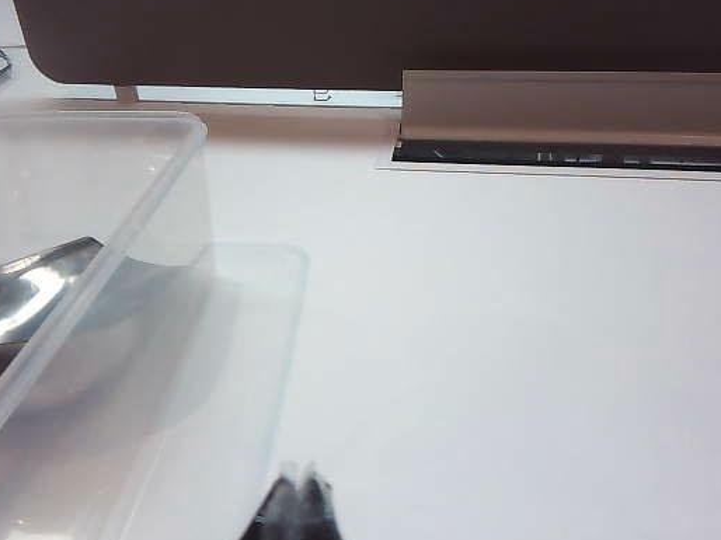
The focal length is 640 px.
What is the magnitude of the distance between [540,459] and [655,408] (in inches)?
2.62

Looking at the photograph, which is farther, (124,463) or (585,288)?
(585,288)

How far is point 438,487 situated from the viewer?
0.273m

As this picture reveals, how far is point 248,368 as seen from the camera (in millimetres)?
341

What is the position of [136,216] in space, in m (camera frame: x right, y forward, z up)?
(-0.094, 0.266, 0.022)

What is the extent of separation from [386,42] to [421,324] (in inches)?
14.18

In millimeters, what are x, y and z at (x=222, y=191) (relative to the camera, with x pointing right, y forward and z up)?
(-113, 518, 64)

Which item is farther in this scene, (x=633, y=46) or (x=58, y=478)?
(x=633, y=46)

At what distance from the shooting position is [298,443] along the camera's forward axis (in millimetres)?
296

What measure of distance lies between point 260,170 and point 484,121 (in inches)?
8.68

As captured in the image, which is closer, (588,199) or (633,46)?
(588,199)

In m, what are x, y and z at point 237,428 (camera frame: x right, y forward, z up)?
(-0.058, 0.306, -0.075)

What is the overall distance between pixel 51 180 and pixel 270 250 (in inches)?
5.69

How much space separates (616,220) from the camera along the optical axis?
0.456 m

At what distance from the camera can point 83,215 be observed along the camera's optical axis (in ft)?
1.361

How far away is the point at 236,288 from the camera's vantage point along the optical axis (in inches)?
15.91

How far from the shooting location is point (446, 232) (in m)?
0.451

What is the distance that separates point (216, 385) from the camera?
1.085ft

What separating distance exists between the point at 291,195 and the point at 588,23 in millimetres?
321

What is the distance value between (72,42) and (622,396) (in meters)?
0.636

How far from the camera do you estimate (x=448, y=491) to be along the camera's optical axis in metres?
0.270

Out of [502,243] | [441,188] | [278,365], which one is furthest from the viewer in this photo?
[441,188]

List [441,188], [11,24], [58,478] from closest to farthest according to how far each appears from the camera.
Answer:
1. [58,478]
2. [441,188]
3. [11,24]
